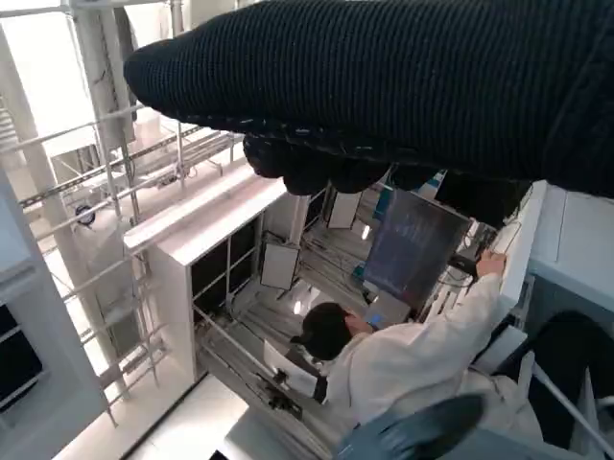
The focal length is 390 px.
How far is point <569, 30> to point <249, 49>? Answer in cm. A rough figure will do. 5 cm
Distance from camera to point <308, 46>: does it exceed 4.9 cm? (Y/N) Y
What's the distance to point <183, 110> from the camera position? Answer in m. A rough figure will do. 0.08 m
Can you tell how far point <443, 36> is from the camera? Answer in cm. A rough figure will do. 6 cm
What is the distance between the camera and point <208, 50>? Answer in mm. 72 mm
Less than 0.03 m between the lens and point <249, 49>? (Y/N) N
